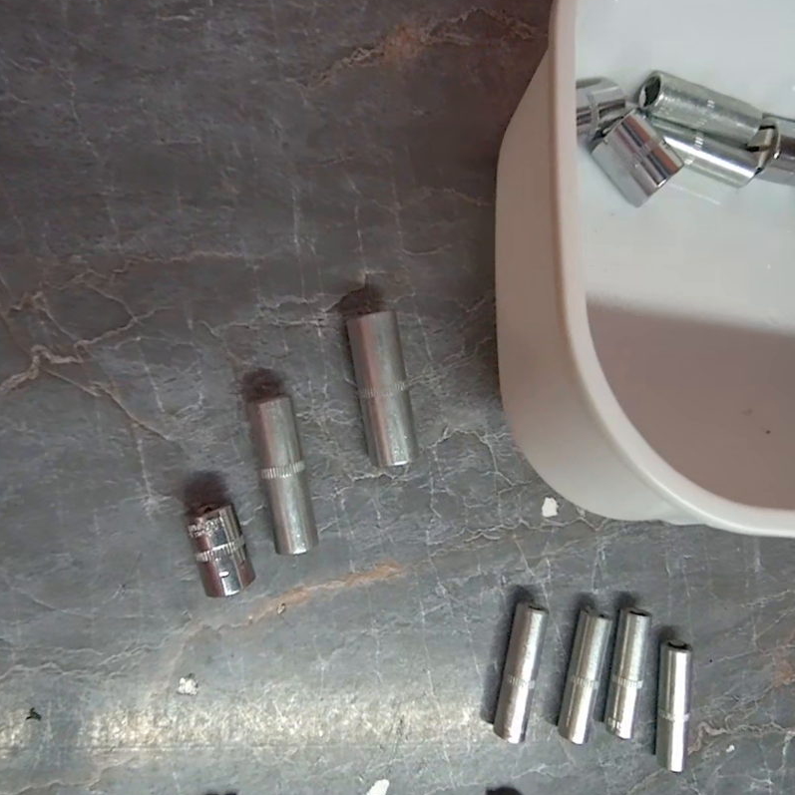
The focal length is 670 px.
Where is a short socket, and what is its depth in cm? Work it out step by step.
Pixel: (214, 529)
Opposite edges: (206, 506), (233, 594)
Span in pixels = √((233 − 206)² + (594 − 506)²) = 92 px
Actual span ≈ 2.8 cm
Distance from the camera = focal length × actual span ÷ span in pixels = 670 × 2.8 ÷ 92 = 20.4 cm
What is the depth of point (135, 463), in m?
0.21
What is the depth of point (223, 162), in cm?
21.3
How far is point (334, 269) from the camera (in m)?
0.23
